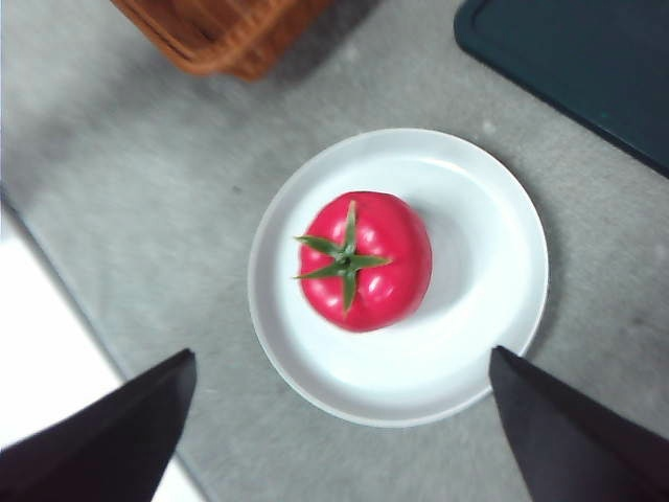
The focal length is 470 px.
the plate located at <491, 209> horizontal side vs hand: right
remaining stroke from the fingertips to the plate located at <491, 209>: 6.9 inches
